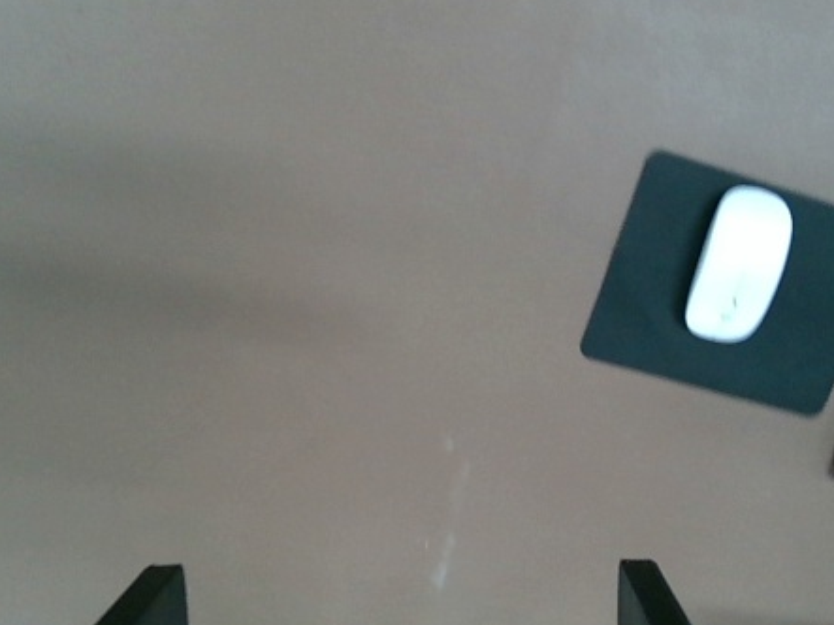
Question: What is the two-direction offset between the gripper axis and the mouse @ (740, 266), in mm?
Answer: 215 millimeters right / 55 millimeters up

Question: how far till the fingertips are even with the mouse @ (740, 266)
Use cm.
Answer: 36.0 centimeters

